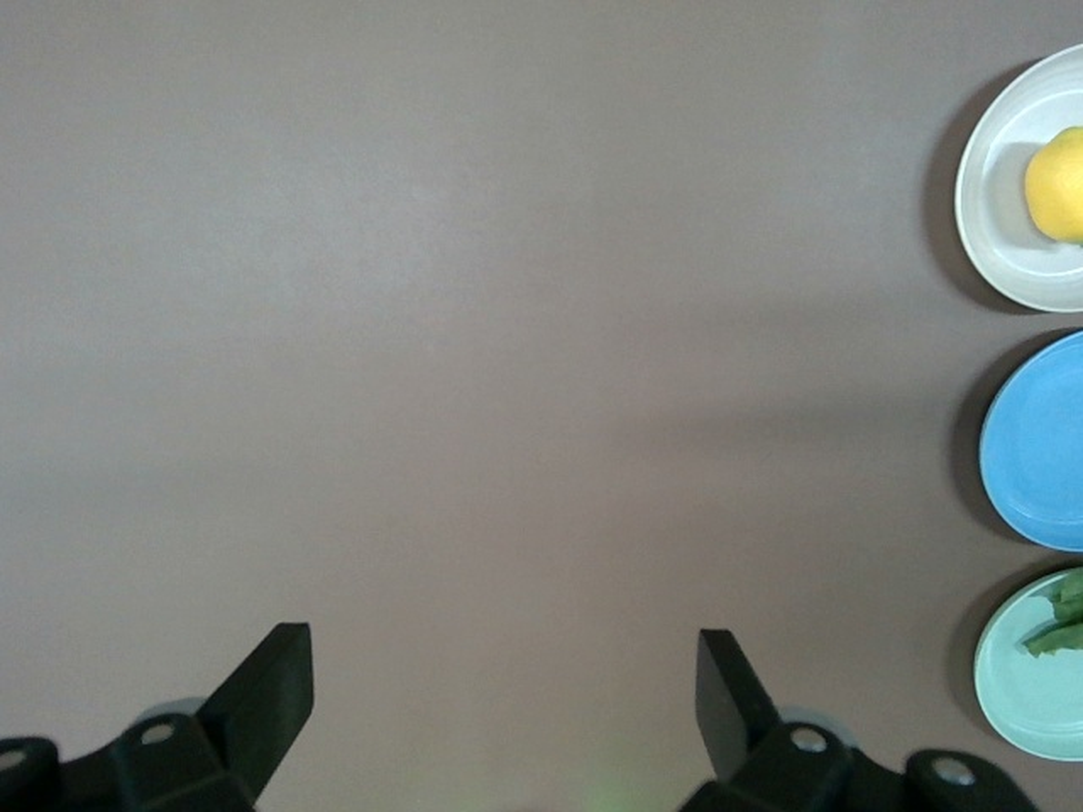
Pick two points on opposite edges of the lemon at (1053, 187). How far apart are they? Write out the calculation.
Actual span: about 7.2 cm
Edge pixels: (1053, 139), (1053, 239)
Span in pixels = 239 - 139 = 100 px
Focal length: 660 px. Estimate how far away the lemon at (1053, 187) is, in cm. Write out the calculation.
Depth = focal length * actual span / span in pixels = 660 * 7.2 / 100 = 47.5 cm
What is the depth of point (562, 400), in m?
0.57
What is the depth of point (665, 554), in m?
0.60
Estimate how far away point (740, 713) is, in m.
0.12
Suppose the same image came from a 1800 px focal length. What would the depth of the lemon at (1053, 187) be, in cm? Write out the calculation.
Depth = focal length * actual span / span in pixels = 1800 * 7.2 / 100 = 129.6 cm
